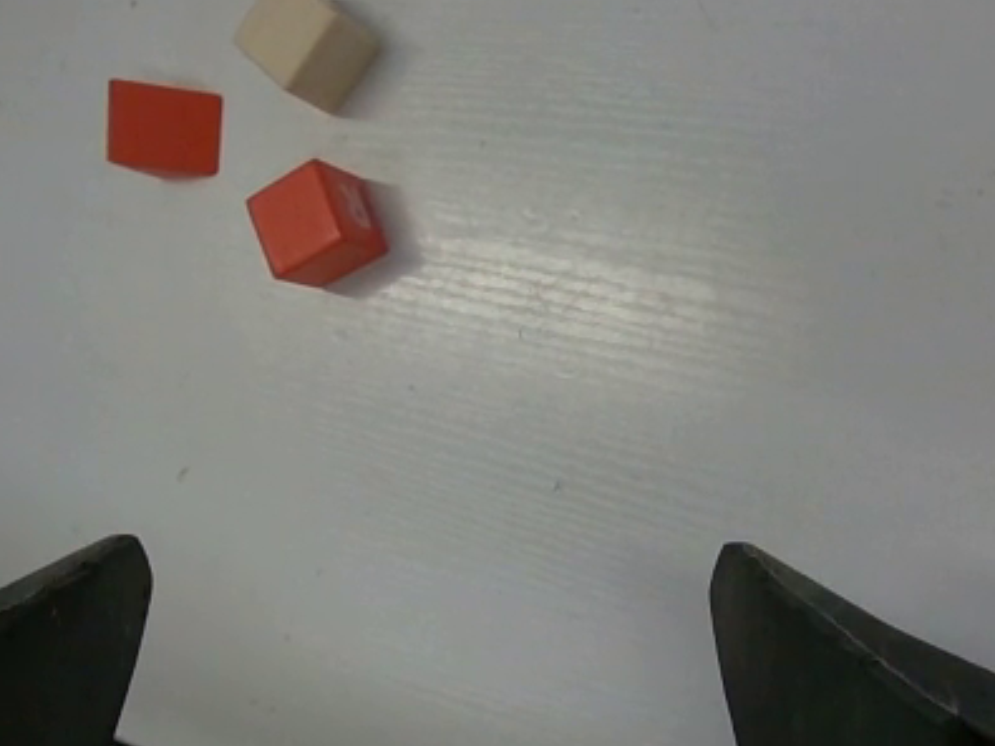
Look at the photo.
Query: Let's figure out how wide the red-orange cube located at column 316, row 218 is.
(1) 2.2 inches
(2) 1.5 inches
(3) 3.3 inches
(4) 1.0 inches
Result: 2
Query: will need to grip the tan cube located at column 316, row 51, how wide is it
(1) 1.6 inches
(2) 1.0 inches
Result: 1
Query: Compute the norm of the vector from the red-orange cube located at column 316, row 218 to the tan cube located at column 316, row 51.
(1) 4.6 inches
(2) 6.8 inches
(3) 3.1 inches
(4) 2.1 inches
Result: 4
